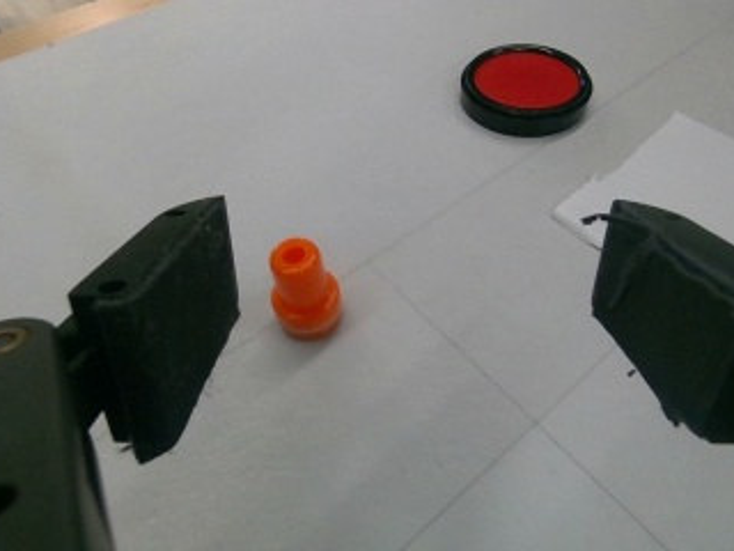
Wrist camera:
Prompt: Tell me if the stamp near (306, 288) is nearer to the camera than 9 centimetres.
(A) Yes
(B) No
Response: (B)

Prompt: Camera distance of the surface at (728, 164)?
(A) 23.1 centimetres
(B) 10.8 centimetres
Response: (A)

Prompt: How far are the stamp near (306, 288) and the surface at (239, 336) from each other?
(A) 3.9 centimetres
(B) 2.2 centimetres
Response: (A)

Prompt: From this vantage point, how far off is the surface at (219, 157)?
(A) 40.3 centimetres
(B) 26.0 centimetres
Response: (B)

